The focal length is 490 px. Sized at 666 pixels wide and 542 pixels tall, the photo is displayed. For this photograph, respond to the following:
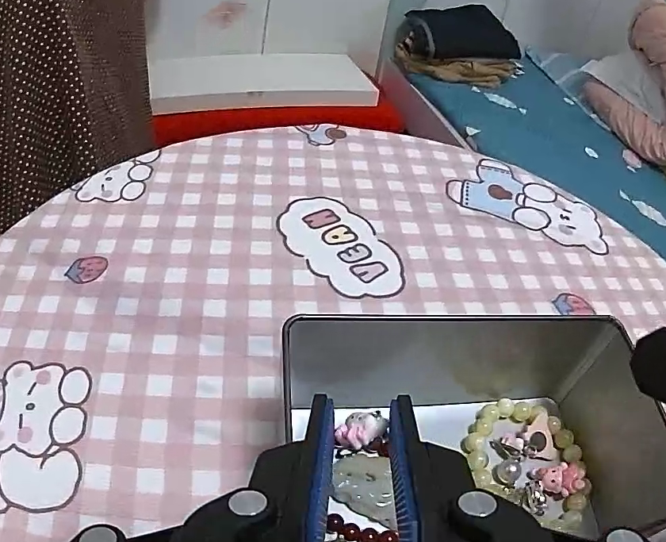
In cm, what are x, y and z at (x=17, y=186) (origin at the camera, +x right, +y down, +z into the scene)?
(-48.0, -13.0, 62.0)

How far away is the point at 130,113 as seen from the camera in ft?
2.895

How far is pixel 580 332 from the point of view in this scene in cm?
18.9

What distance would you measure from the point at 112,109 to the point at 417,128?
81.0 cm

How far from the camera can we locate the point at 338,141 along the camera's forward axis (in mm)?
386

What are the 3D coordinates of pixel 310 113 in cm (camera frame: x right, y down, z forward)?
(-6.1, -40.5, 120.8)

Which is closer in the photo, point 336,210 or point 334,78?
point 336,210

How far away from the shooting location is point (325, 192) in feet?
1.104

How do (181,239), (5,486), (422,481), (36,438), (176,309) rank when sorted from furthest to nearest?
1. (181,239)
2. (176,309)
3. (36,438)
4. (5,486)
5. (422,481)

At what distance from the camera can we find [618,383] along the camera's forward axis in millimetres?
179

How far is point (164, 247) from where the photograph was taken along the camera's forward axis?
28.0 centimetres

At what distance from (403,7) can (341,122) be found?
46.5 centimetres

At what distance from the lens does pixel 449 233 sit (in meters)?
0.322

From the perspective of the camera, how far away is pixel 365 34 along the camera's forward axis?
1.400 metres

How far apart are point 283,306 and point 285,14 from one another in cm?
130.3

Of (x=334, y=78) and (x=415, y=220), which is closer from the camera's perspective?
(x=415, y=220)

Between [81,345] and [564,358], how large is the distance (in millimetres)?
235
